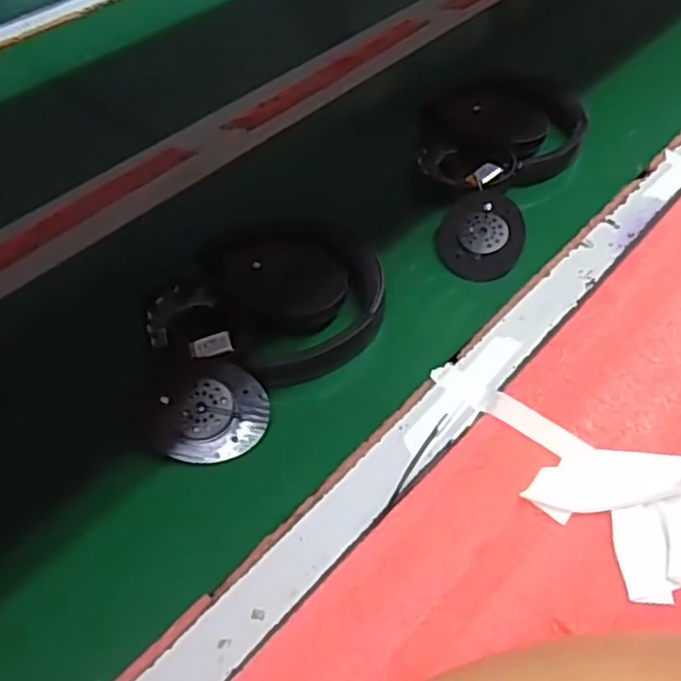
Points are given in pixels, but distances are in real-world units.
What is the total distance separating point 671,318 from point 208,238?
512mm

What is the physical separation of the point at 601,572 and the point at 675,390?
0.146 metres

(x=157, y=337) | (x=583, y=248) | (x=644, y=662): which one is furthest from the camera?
(x=583, y=248)

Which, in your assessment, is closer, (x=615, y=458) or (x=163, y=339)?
(x=615, y=458)

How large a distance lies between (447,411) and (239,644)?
0.635ft

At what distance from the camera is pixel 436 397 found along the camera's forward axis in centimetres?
47.1

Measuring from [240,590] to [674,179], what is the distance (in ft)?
1.679

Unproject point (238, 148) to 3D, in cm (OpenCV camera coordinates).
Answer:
(-10.0, -18.9, 67.5)

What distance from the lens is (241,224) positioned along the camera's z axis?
82.5 centimetres

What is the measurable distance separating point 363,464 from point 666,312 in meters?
0.256

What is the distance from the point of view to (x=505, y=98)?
2.153ft

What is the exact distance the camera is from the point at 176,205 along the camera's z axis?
0.772 meters

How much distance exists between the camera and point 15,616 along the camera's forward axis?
390 millimetres

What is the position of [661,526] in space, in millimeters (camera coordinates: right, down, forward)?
(186, 108, 390)

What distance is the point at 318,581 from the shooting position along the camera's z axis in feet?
1.284

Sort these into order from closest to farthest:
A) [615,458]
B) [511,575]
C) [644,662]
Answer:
[644,662] → [511,575] → [615,458]

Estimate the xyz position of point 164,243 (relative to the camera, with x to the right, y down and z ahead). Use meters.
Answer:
(-0.196, -0.108, 0.766)

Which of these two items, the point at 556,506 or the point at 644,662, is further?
the point at 556,506

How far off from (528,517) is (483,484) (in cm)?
3.2

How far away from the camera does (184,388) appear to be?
457 mm

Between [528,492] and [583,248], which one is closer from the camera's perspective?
[528,492]

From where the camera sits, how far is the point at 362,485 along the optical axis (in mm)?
430

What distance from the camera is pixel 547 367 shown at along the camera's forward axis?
475 mm
